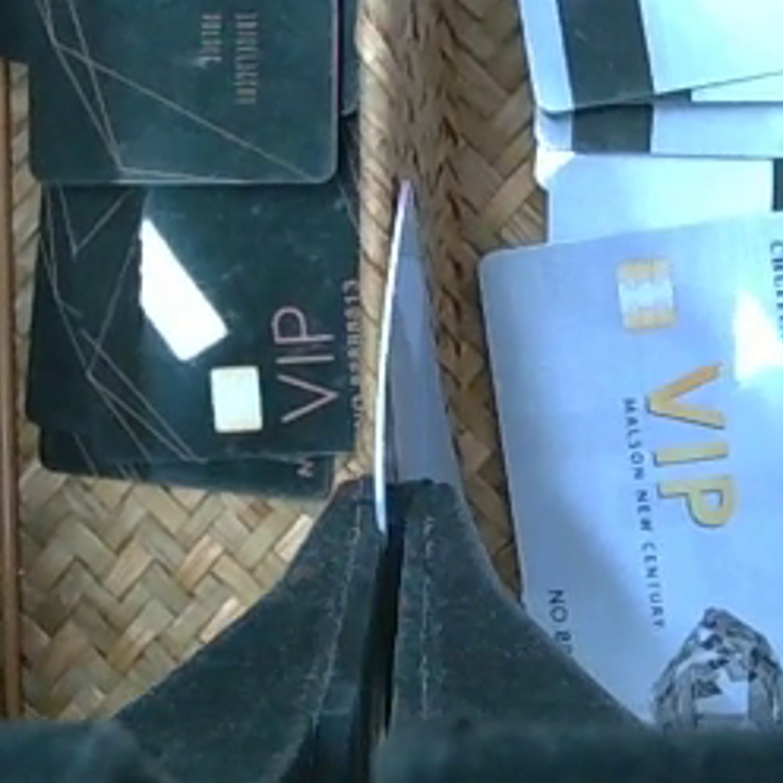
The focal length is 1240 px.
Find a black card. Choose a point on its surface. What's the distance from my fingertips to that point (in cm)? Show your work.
Where the fingertips would meet: pixel (409, 512), depth ≈ 14.9 cm
Black card: pixel (200, 323), depth ≈ 21.2 cm
Forward = object depth − fingertip depth = 21.2 − 14.9 = 6.3 cm
Right of the fingertips ≈ -3.8 cm
Down from the fingertips ≈ -2.4 cm
Straight-line distance = √(forward² + right² + down²) = √(6.3² + (-3.8)² + (-2.4)²) = 7.7 cm
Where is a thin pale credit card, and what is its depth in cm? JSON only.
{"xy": [661, 374], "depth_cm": 20.1}
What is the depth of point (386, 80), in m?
0.156
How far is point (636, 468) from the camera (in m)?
0.202
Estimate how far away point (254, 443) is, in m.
0.213
